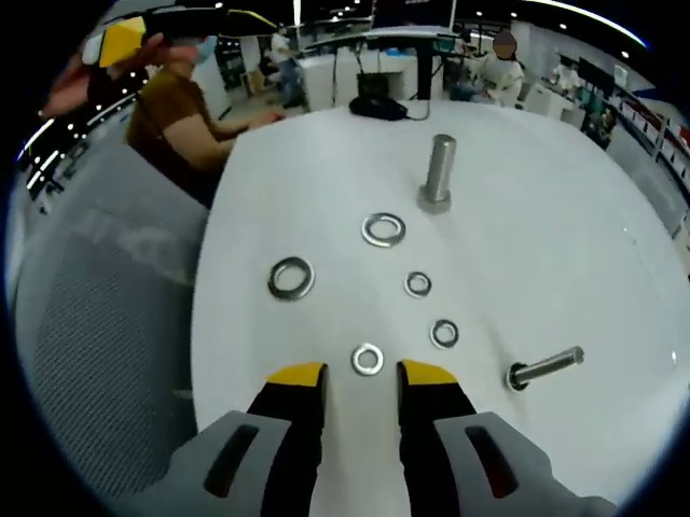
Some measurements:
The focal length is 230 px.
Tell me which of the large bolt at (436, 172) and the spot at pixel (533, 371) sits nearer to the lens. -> The spot at pixel (533, 371) is closest.
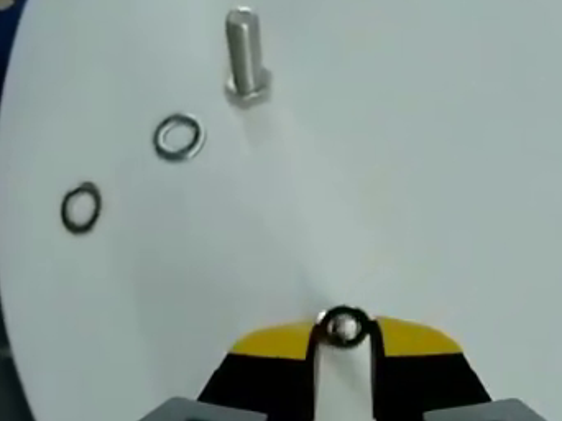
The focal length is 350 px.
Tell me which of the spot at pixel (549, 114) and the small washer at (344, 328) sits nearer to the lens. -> The small washer at (344, 328) is closest.
